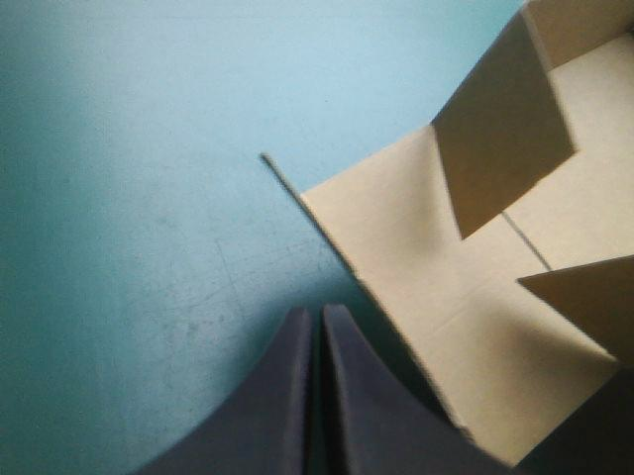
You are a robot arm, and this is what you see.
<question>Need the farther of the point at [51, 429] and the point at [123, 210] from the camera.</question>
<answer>The point at [123, 210]</answer>
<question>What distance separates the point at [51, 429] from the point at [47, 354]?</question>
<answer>4.3 cm</answer>
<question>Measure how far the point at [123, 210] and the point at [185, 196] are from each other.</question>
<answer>4.5 cm</answer>
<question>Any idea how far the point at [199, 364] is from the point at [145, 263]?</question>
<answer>8.1 cm</answer>
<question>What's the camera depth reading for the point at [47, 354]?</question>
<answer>28.8 cm</answer>
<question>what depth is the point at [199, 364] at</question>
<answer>30.3 cm</answer>
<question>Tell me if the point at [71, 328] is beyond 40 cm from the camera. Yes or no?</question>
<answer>No</answer>
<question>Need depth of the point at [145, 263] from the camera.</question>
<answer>33.5 cm</answer>
